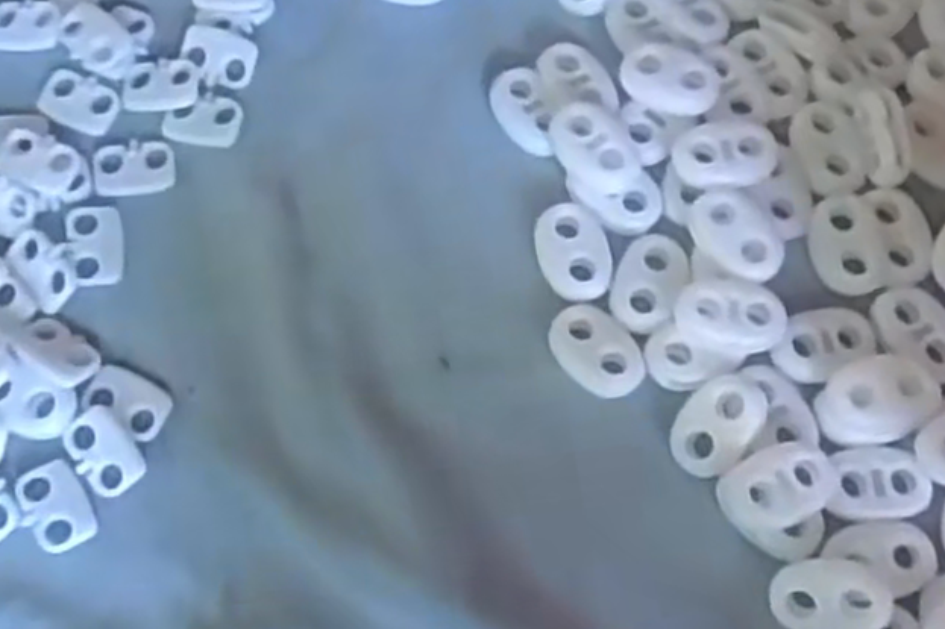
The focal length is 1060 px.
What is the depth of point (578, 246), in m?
0.23
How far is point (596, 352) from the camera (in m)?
0.22
